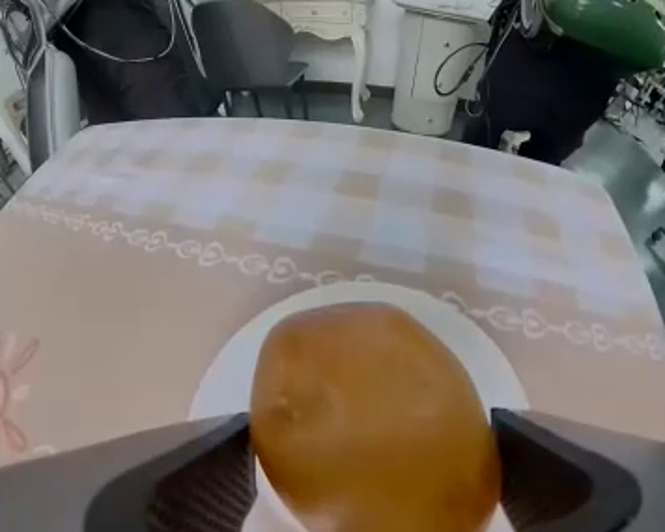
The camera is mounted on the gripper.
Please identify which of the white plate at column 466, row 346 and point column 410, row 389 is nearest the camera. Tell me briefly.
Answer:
That would be point column 410, row 389.
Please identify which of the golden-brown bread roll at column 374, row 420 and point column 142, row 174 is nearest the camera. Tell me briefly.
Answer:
That would be the golden-brown bread roll at column 374, row 420.
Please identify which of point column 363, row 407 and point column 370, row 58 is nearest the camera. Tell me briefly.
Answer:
That would be point column 363, row 407.
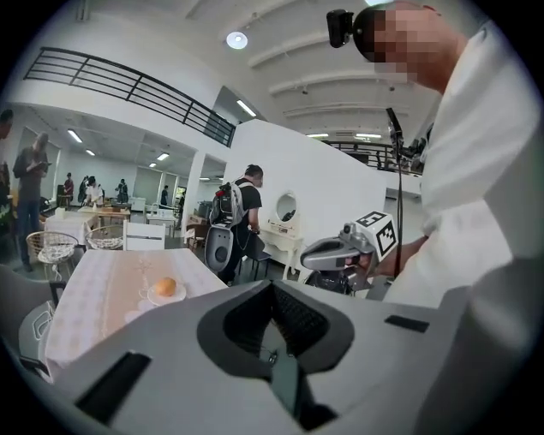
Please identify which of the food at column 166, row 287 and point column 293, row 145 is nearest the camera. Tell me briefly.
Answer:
That would be the food at column 166, row 287.
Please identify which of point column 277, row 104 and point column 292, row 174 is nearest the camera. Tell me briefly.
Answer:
That would be point column 292, row 174.
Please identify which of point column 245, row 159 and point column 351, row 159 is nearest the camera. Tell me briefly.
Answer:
That would be point column 351, row 159.
